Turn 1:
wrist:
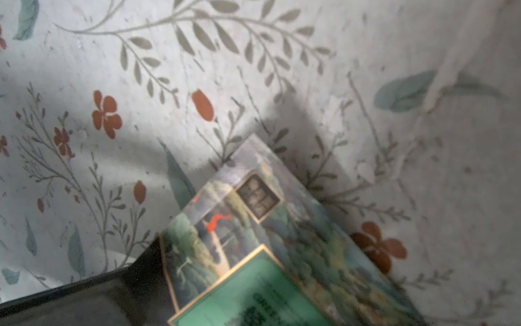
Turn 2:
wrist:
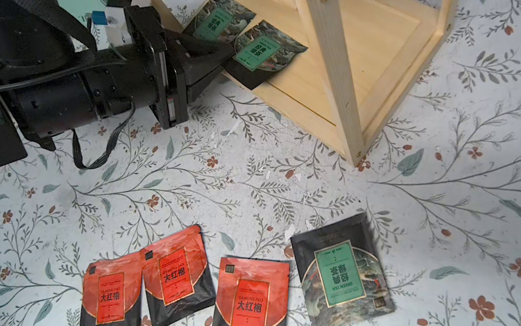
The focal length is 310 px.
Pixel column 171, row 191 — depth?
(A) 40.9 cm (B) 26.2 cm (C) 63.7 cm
(A)

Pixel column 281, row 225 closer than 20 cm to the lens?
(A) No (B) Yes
(A)

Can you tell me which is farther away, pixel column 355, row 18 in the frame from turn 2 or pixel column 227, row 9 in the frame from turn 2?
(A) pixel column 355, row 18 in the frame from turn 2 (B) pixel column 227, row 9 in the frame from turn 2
(B)

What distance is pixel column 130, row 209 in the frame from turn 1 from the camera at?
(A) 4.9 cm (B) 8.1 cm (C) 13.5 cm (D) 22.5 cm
(C)

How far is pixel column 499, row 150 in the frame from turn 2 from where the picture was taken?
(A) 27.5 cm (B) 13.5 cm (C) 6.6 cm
(A)

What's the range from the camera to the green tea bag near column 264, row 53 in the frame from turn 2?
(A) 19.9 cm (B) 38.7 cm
(B)

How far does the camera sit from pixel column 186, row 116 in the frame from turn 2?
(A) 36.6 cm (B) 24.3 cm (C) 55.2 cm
(A)

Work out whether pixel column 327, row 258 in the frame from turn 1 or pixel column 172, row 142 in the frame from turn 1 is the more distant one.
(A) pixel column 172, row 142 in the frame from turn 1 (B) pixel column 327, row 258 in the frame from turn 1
(A)

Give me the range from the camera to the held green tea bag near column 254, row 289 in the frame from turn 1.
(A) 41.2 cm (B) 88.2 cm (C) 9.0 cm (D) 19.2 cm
(C)

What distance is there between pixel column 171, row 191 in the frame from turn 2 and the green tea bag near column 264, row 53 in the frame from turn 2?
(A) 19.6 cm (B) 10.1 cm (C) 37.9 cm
(A)

